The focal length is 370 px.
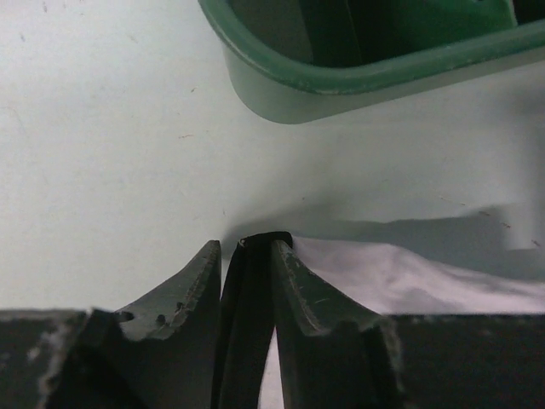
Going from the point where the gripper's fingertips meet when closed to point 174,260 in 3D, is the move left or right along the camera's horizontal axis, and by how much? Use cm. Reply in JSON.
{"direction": "left", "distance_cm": 3.0}

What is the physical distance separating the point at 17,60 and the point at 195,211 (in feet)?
0.316

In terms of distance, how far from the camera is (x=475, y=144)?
0.164 m

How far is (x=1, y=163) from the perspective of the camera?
0.142 m

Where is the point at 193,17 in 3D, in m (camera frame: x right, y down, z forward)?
(-0.033, -0.078, 0.150)

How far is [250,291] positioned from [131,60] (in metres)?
0.108

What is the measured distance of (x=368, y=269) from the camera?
0.524 feet

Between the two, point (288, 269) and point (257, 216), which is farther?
point (257, 216)

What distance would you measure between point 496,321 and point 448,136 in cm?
14.4

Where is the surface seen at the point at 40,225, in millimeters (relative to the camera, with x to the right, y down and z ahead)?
(-96, 9, 144)

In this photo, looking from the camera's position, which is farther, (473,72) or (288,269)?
(473,72)

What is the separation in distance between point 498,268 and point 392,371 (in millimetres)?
157

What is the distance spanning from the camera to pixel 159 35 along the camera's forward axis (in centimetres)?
14.9

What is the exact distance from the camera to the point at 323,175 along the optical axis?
0.157 meters

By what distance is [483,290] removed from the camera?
0.165m

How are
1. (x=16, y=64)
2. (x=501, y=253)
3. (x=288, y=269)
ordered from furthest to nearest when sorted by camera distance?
(x=501, y=253), (x=16, y=64), (x=288, y=269)

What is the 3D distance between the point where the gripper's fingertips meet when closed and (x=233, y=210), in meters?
0.016

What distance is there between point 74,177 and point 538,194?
200 mm

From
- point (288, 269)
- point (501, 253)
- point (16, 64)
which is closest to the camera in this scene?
point (288, 269)

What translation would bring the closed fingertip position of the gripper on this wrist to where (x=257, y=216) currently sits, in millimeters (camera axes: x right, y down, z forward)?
(5, -13, 5)

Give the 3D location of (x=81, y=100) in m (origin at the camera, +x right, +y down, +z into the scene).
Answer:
(-0.079, -0.043, 0.146)

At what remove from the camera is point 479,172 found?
165 millimetres

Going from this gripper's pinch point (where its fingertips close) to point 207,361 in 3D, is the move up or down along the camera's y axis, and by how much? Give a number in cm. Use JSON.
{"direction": "down", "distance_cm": 2.5}

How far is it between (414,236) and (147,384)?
13.5 cm

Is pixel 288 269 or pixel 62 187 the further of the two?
pixel 62 187

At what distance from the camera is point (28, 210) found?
0.144 m

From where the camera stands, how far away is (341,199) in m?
0.158
